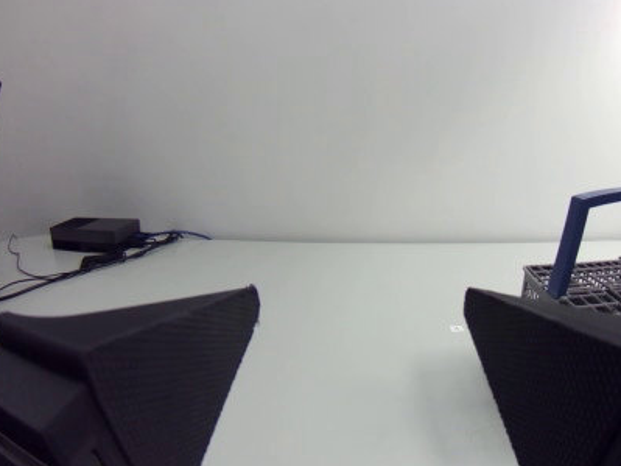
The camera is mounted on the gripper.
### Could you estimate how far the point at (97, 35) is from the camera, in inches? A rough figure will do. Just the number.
29

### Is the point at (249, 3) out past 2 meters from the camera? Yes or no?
no

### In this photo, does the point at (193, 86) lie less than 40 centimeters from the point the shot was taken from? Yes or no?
no

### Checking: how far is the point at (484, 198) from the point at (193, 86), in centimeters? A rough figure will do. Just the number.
74

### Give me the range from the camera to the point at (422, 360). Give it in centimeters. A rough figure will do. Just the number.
37

